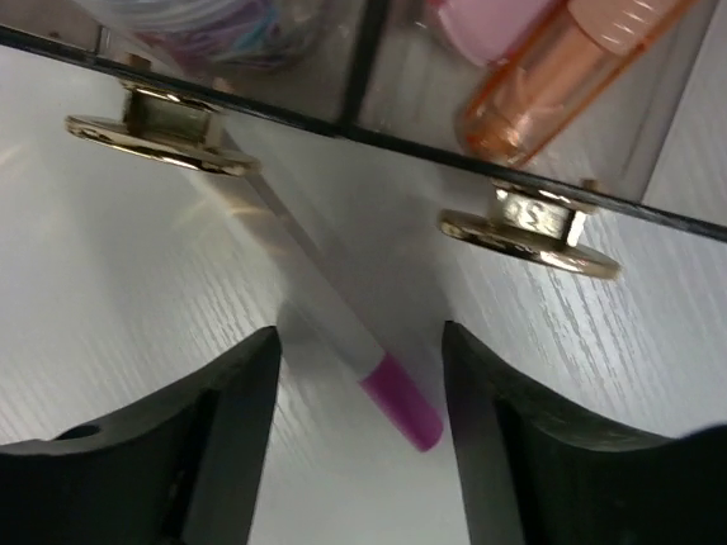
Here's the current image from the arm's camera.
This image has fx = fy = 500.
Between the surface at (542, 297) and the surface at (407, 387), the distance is 49 mm.
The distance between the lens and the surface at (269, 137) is 143 mm.
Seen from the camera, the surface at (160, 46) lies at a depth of 95 mm.
